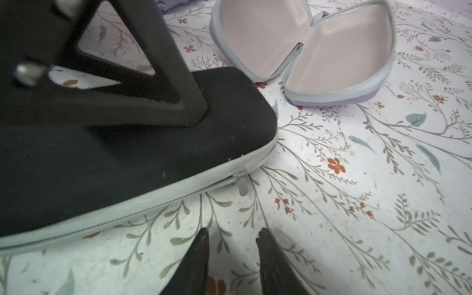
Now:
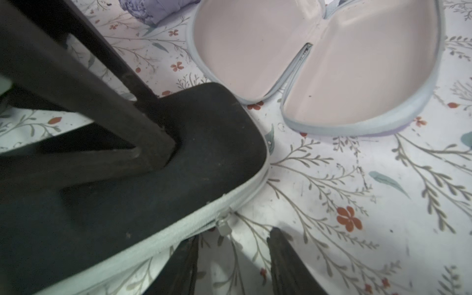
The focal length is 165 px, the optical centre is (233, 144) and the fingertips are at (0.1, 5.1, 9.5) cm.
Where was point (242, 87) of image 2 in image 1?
[255, 65]
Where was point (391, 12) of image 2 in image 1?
[360, 27]
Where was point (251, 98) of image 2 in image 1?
[261, 75]
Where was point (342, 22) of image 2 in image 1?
[325, 31]
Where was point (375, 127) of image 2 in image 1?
[355, 92]
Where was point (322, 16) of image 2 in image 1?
[309, 24]
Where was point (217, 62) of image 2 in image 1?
[234, 44]
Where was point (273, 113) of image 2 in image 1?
[276, 92]
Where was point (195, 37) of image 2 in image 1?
[220, 21]
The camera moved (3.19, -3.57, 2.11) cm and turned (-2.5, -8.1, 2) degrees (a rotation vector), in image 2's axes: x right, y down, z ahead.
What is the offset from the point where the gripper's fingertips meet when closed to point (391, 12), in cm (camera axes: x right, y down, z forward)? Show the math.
Same point in image 1: (360, 27)
Lens distortion: small, but non-square pixels can throw off triangulation
Depth by eye ≈ 15.9 cm
Right of the camera ≈ 15.3 cm
Down from the camera ≈ -11.9 cm
Offset = (right, down, depth) - fingertips = (15.3, -11.9, 15.9) - (0.1, 5.1, 9.5) = (15.2, -17.0, 6.4) cm
Is that point where the fingertips would close? no
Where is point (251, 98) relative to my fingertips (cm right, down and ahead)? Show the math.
Same point in image 1: (261, 75)
Lens distortion: small, but non-square pixels can throw off triangulation
Depth by eye ≈ 14.6 cm
Right of the camera ≈ 1.6 cm
Down from the camera ≈ -3.8 cm
Offset = (right, down, depth) - fingertips = (1.6, -3.8, 14.6) - (0.1, 5.1, 9.5) = (1.5, -8.9, 5.1) cm
Is that point where the fingertips would close? no
